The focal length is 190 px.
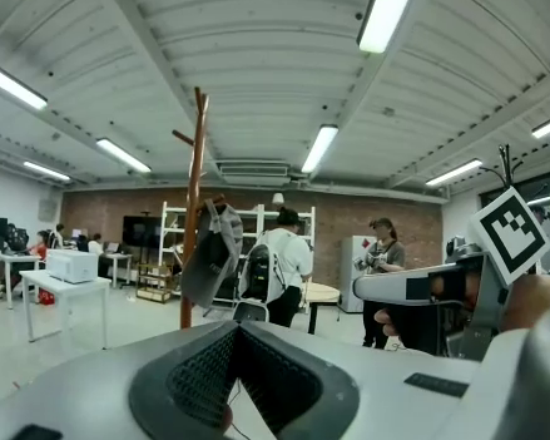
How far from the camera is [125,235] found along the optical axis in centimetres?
365.2

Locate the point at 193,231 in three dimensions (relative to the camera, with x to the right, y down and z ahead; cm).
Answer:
(-22.0, 3.0, 48.2)

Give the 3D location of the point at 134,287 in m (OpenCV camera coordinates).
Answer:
(-3.102, 1.535, 3.350)

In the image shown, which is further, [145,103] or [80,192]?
[80,192]

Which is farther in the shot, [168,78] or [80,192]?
[80,192]

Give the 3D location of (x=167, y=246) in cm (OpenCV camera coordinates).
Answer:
(-231.5, 56.6, 363.0)

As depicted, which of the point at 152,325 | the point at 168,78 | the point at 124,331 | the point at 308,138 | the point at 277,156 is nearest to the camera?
the point at 168,78

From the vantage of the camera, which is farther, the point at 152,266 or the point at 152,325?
the point at 152,266

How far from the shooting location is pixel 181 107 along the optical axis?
1.757 metres

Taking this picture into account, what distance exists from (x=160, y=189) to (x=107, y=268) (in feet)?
7.945

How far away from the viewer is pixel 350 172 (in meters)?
4.054

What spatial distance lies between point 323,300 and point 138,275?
3.630 meters

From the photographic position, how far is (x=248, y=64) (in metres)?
1.512

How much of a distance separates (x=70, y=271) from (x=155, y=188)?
3.451 m

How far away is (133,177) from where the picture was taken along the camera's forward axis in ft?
12.740

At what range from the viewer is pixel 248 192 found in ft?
13.454

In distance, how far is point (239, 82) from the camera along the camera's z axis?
67.98 inches

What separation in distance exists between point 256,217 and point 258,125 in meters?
1.758

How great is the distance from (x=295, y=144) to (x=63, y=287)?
11.136 feet

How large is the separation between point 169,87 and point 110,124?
151.7cm

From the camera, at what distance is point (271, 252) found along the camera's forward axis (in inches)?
55.44

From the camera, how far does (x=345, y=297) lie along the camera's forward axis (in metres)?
3.611

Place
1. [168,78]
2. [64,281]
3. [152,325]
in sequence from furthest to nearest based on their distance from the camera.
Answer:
[152,325] > [168,78] > [64,281]
